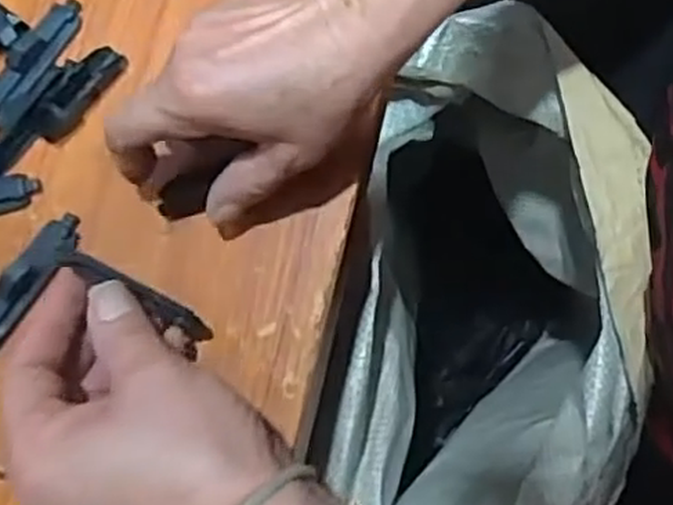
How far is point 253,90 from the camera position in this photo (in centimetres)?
33.0

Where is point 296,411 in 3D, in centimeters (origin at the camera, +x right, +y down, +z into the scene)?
(-1.5, 7.3, 39.3)

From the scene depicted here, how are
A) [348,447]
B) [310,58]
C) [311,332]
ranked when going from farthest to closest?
1. [348,447]
2. [311,332]
3. [310,58]

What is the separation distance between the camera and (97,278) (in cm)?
36.7

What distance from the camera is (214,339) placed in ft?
1.326

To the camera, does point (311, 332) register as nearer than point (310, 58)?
No

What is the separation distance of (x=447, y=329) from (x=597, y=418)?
1.411 feet

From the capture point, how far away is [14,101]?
42.5 cm

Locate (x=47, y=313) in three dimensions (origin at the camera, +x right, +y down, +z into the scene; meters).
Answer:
(-0.114, 0.022, 0.361)

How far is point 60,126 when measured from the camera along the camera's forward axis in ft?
1.396

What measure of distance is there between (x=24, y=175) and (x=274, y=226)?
128 millimetres

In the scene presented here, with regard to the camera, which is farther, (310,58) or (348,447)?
(348,447)

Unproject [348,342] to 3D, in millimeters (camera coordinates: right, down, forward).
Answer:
(11, 51, 478)

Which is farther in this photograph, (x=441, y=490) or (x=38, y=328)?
(x=441, y=490)

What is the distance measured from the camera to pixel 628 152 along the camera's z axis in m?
0.442

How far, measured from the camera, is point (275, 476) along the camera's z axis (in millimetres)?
311

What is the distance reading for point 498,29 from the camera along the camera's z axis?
1.585ft

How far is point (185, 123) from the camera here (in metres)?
0.343

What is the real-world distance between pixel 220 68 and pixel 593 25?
0.266 metres

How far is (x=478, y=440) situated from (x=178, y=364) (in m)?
0.304

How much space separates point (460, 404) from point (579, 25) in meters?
0.516

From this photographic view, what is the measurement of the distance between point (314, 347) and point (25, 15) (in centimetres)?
24.0

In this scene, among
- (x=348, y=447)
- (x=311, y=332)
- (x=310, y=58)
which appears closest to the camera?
(x=310, y=58)
